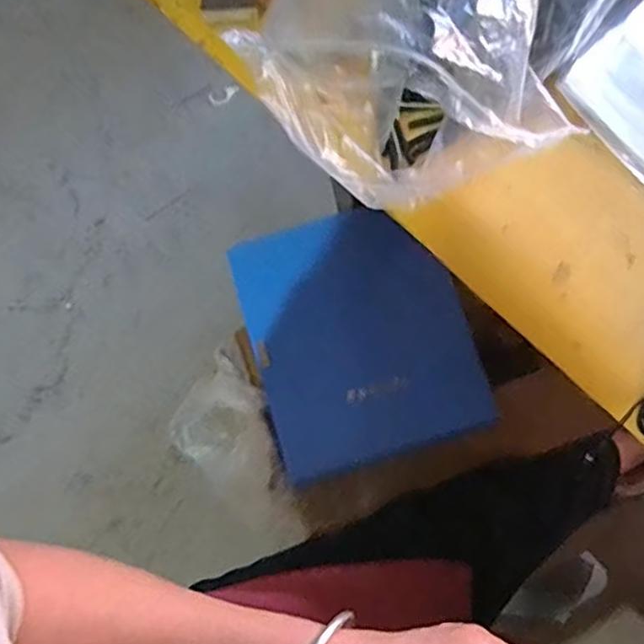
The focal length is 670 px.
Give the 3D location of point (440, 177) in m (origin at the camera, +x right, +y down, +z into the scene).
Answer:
(0.085, -0.098, 0.473)

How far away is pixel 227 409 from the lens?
0.861 metres

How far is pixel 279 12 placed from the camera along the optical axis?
430 mm

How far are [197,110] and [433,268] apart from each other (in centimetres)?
92.9

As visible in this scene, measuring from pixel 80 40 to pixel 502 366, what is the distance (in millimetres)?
1391

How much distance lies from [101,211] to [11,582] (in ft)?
3.933

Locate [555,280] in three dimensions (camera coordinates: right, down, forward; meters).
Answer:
(0.161, -0.027, 0.449)

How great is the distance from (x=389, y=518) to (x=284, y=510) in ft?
0.561

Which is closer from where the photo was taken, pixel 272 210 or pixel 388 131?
pixel 388 131

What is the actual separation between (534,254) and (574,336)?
66 mm

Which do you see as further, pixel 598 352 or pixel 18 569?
pixel 598 352

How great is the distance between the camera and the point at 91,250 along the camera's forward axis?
4.677ft

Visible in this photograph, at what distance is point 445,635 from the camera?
349 millimetres

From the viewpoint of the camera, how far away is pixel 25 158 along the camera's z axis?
5.190 feet

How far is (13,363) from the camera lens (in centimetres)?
132.4

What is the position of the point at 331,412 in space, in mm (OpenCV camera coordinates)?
(16, 113, 807)

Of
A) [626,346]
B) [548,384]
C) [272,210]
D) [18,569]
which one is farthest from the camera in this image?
[272,210]

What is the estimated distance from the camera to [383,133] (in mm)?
501

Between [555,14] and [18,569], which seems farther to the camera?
[555,14]

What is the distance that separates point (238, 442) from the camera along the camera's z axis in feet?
2.771

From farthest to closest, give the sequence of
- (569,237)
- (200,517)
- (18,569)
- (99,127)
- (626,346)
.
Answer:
(99,127) > (200,517) > (569,237) > (626,346) > (18,569)

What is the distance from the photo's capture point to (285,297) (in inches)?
33.57

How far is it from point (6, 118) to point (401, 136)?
55.24 inches
